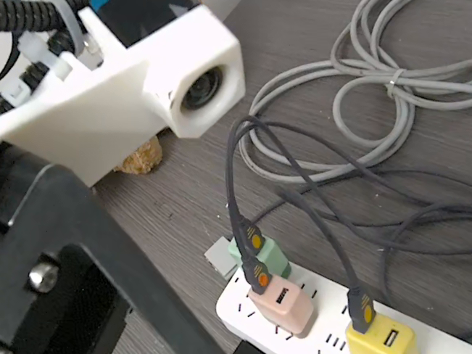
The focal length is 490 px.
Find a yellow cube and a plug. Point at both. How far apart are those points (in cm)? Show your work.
Yellow cube: pixel (383, 351), depth ≈ 30.7 cm
Plug: pixel (286, 305), depth ≈ 36.7 cm
Difference across the image ≈ 5.4 cm
Depth difference = 36.7 − 30.7 = 6.0 cm
Distance = √(difference across the image² + depth difference²) = √(5.4² + 6.0²) = 8.1 cm
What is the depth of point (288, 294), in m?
0.368
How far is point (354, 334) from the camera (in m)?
0.323
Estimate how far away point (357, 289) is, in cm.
31.2
